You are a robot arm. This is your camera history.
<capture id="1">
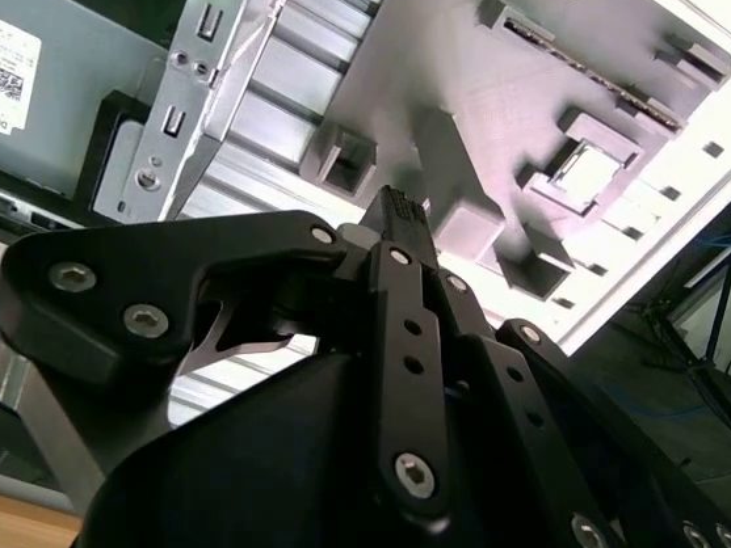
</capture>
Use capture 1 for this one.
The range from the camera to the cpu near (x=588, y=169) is 0.358 meters.
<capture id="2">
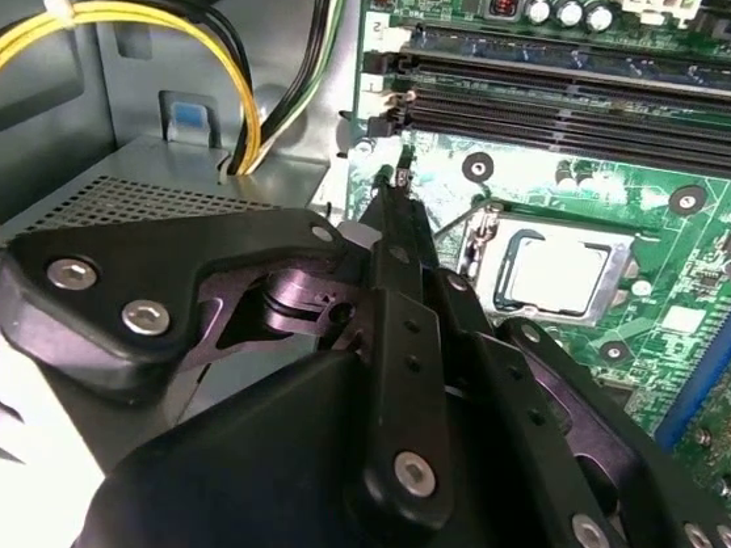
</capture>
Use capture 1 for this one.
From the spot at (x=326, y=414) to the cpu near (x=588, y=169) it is 0.335 meters.
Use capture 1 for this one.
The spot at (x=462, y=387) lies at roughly 0.100 meters from the camera.
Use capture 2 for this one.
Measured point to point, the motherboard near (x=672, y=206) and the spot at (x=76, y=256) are 0.193 meters apart.
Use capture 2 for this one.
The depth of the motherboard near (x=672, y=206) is 0.188 meters.
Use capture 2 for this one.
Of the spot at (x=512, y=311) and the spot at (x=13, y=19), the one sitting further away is the spot at (x=512, y=311).
